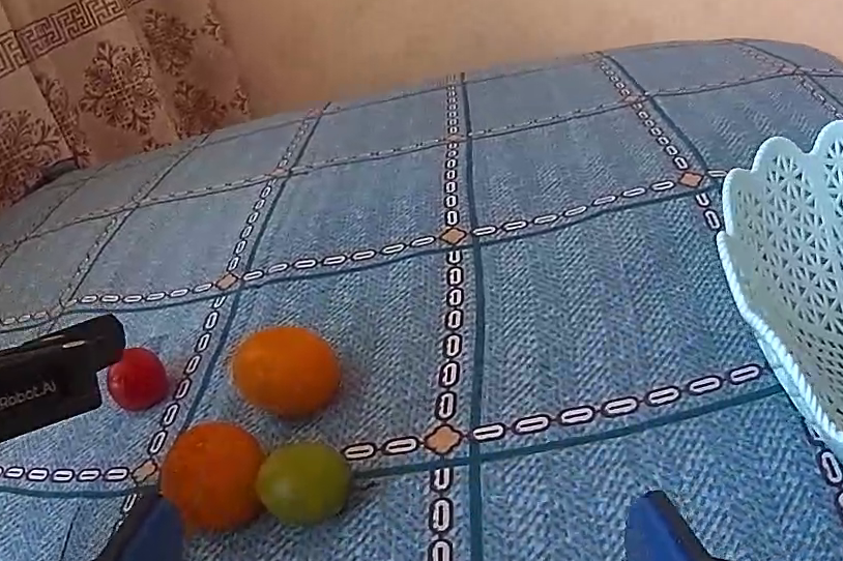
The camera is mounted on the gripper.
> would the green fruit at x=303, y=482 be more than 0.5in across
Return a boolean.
True
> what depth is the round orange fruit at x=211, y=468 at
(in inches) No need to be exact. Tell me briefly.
Estimated at 8in.
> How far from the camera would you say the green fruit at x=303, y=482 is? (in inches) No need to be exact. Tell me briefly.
Roughly 8in.
